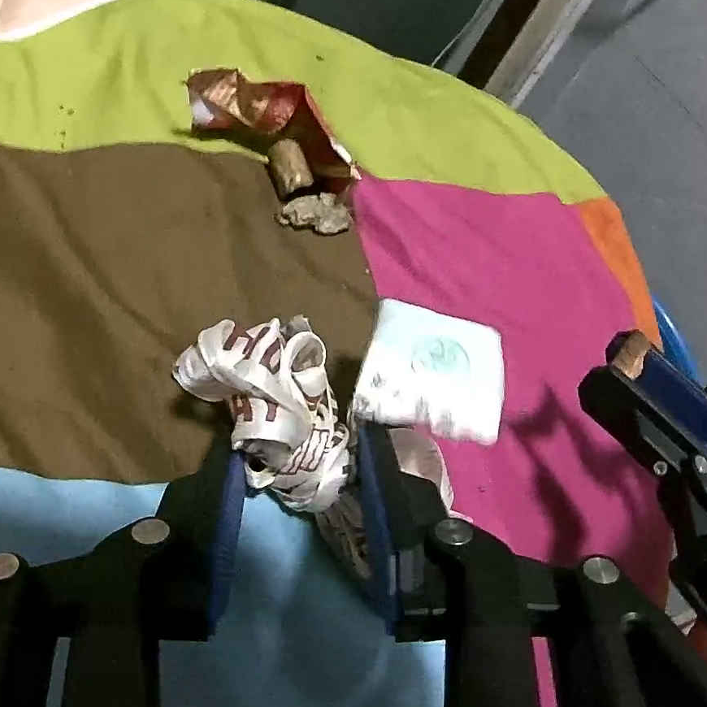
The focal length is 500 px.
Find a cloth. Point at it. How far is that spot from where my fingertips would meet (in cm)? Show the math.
Where the fingertips would meet: pixel (295, 441), depth: about 13.1 cm
Cloth: pixel (431, 370), depth: about 11.0 cm
Forward = object depth - fingertip depth = 11.0 - 13.1 = -2.1 cm
Right of the fingertips: about 3.1 cm
Down from the fingertips: about -2.1 cm
Straight-line distance = sqrt(forward^2 + right^2 + down^2) = sqrt((-2.1)^2 + 3.1^2 + (-2.1)^2) = 4.3 cm
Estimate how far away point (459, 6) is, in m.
1.036
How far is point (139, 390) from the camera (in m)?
0.135
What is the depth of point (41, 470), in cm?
11.2
